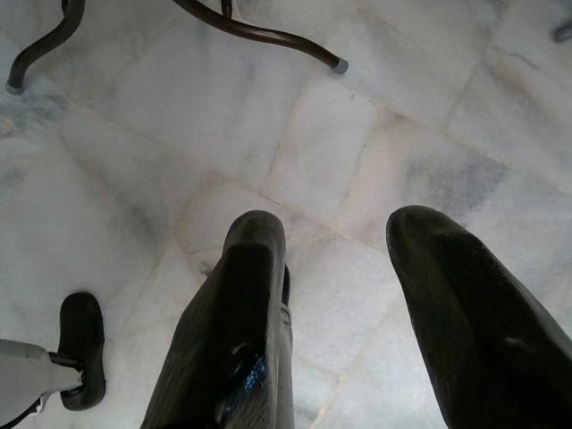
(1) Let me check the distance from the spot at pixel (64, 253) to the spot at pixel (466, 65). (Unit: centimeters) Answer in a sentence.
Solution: The distance is about 82.7 cm.
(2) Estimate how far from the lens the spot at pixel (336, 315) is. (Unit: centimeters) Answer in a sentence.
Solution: The depth is 63.3 cm.
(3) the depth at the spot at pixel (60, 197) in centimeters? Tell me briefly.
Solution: About 66.2 cm.
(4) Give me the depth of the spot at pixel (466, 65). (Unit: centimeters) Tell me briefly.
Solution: Maybe 68.3 cm.
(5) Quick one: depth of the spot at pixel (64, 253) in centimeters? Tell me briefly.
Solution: Around 65.2 cm.
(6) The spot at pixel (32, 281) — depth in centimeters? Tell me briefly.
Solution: 64.8 cm from the camera.
